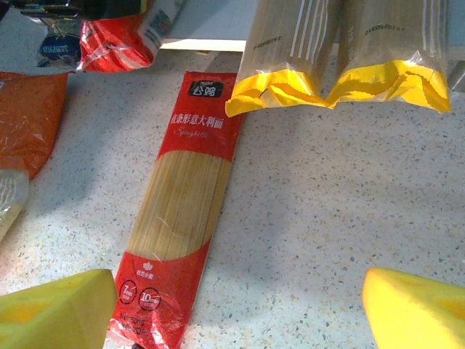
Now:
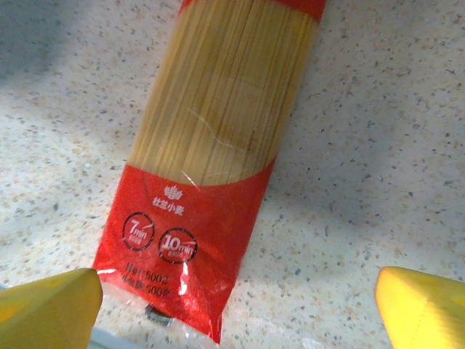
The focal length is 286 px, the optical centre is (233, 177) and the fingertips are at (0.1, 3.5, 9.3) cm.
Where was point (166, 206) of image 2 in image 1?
[143, 274]
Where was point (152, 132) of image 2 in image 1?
[138, 231]
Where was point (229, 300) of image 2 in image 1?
[187, 338]
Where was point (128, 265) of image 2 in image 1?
[121, 314]
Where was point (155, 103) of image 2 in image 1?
[141, 213]
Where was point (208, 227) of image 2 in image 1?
[167, 286]
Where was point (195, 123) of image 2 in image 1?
[161, 224]
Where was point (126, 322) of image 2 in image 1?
out of view
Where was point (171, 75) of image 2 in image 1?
[149, 197]
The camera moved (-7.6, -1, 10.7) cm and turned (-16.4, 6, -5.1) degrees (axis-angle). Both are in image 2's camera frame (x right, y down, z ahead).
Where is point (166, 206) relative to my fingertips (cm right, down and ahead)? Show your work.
In image 1: (143, 274)
Lens distortion: small
Corrected for the turn = (143, 274) rotated by (16.4, -6, 5.1) degrees = (109, 181)
Disparity in x = 109 - 166 = -57 px
Pixels from centre = 109 - 233 = -124 px
Depth = (focal length · move right - pixels from centre · move ahead) / disparity = (286 · (-7.6) - (-124) · 10.7) / (-57) = (-2173.6 - (-1326.8)) / (-57) = -846.8 / (-57) = 14.9 cm
Right of the camera = (x - centre x) · depth / focal length = (166 - 233) · 14.9 / 286 = -3.5 cm
Down from the camera = (y - centre y) · depth / focal length = (206 - 177) · 14.9 / 286 = 1.5 cm
From the fingertips = (right, down, depth) - fingertips = (-3.5, 1.5, 14.9) - (0.1, 3.5, 9.3) = (-3.6, -2.0, 5.6) cm
Would closing now pinch that exact spot? no
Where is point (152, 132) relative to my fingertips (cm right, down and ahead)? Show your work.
In image 1: (138, 231)
Lens distortion: small
Corrected for the turn = (138, 231) rotated by (16.4, -6, 5.1) degrees = (103, 139)
Disparity in x = 103 - 152 = -49 px
Pixels from centre = 103 - 233 = -130 px
Depth = (focal length · move right - pixels from centre · move ahead) / disparity = (286 · (-7.6) - (-130) · 10.7) / (-49) = (-2173.6 - (-1391)) / (-49) = -782.6 / (-49) = 16.0 cm
Right of the camera = (x - centre x) · depth / focal length = (152 - 233) · 16.0 / 286 = -4.5 cm
Down from the camera = (y - centre y) · depth / focal length = (132 - 177) · 16.0 / 286 = -2.5 cm
From the fingertips = (right, down, depth) - fingertips = (-4.5, -2.5, 16.0) - (0.1, 3.5, 9.3) = (-4.6, -6.0, 6.7) cm
Would closing now pinch that exact spot? no
